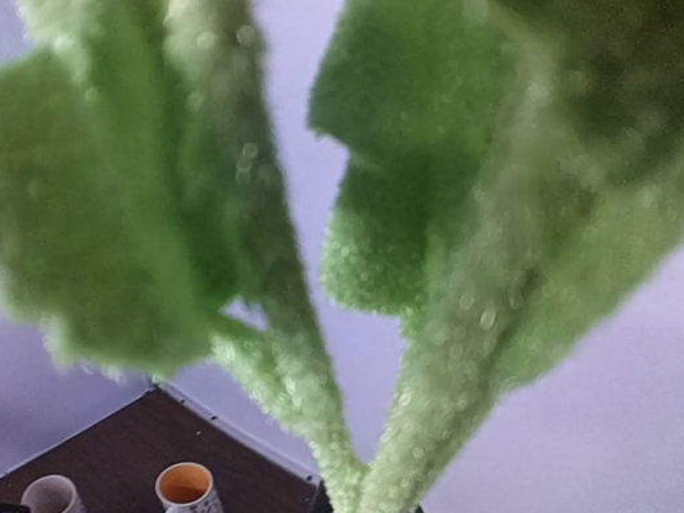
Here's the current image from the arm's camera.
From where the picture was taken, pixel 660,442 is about 39 centimetres away.
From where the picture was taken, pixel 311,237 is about 60 centimetres away.
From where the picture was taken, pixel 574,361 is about 43 centimetres away.
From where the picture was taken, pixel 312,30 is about 51 centimetres away.
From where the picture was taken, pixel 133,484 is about 69 centimetres away.
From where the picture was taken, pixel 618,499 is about 43 centimetres away.
